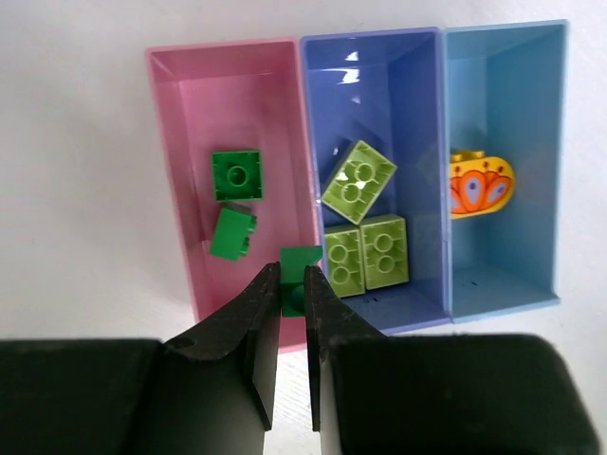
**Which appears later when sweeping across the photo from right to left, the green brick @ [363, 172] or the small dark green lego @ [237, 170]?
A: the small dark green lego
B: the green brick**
A: the small dark green lego

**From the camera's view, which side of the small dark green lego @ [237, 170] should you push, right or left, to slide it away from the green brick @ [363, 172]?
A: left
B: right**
B: right

